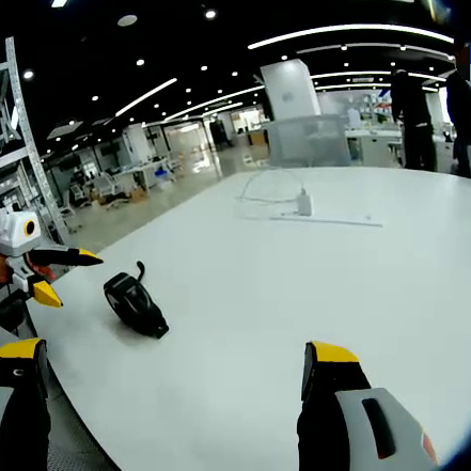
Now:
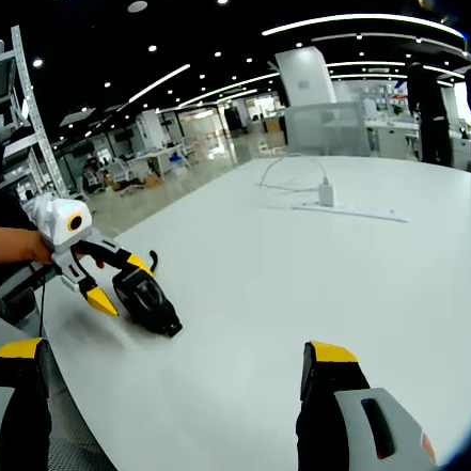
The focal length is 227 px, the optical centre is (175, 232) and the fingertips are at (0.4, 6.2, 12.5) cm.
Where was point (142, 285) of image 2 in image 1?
[131, 290]
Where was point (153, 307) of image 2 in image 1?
[142, 310]
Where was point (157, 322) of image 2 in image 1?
[146, 324]
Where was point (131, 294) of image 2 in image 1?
[122, 298]
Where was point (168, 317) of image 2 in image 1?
[155, 320]
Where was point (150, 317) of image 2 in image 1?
[139, 320]
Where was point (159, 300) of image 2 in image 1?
[147, 304]
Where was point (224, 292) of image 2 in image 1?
[208, 297]
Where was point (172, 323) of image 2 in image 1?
[159, 325]
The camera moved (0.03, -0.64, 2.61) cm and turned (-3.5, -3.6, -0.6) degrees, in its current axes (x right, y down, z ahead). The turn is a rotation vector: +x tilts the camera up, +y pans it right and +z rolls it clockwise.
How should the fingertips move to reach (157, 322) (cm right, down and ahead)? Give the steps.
Same point in image 1: (146, 324)
Lens distortion: too large to triangulate
Depth ≈ 28.0 cm
Right of the camera ≈ -2.3 cm
Down from the camera ≈ 11.7 cm
From the fingertips = (right, down, depth) − fingertips = (-2.3, 11.7, 28.0) − (0.4, 6.2, 12.5) = (-2.7, 5.5, 15.5) cm
If I closed now, would that point be between the fingertips? no
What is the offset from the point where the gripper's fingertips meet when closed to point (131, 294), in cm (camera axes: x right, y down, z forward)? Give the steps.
Same point in image 1: (122, 298)
Lens distortion: too large to triangulate
Depth ≈ 27.8 cm
Right of the camera ≈ -5.5 cm
Down from the camera ≈ 7.9 cm
From the fingertips = (right, down, depth) − fingertips = (-5.5, 7.9, 27.8) − (0.4, 6.2, 12.5) = (-5.9, 1.7, 15.3) cm
If I closed now, would that point be between the fingertips? no
